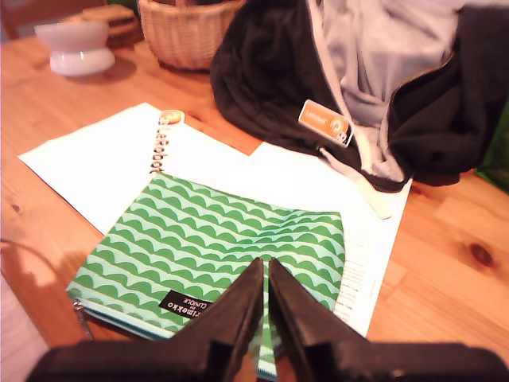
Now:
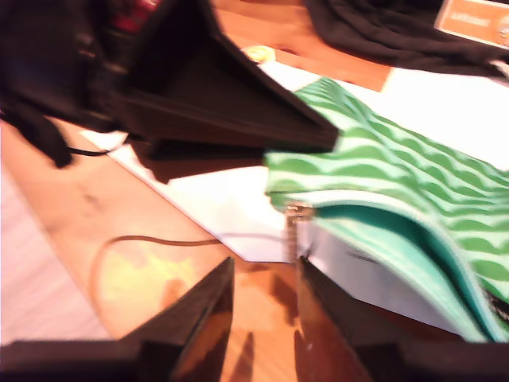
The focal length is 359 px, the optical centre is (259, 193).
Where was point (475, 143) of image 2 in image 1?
[294, 197]
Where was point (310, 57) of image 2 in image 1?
[210, 125]
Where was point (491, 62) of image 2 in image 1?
[318, 148]
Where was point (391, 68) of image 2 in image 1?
[261, 142]
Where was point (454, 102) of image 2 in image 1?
[291, 170]
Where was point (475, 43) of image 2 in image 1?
[313, 134]
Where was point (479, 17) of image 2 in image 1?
[321, 117]
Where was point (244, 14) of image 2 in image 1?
[170, 83]
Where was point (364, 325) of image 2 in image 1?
on the gripper
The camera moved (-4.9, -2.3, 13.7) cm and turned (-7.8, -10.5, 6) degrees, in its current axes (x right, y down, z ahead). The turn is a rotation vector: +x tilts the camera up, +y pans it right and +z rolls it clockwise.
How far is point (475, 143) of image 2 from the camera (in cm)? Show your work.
In image 1: (294, 197)
Lens distortion: small
Corrected for the turn = (294, 197) rotated by (7.8, 10.5, -6) degrees = (361, 140)
Parallax in x = 361 - 475 = -114 px
Pixels from centre = 361 - 259 = 102 px
Depth = (focal length × move right - pixels from centre × move ahead) / parallax = (359 × (-4.9) - 102 × 13.7) / (-114) = (-1759.1 - 1397.4) / (-114) = -3156.5 / (-114) = 27.7 cm
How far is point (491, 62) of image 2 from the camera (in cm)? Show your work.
In image 1: (318, 148)
Lens distortion: small
Corrected for the turn = (318, 148) rotated by (7.8, 10.5, -6) degrees = (383, 84)
Parallax in x = 383 - 491 = -108 px
Pixels from centre = 383 - 259 = 124 px
Depth = (focal length × move right - pixels from centre × move ahead) / parallax = (359 × (-4.9) - 124 × 13.7) / (-108) = (-1759.1 - 1698.8) / (-108) = -3457.9 / (-108) = 32.0 cm
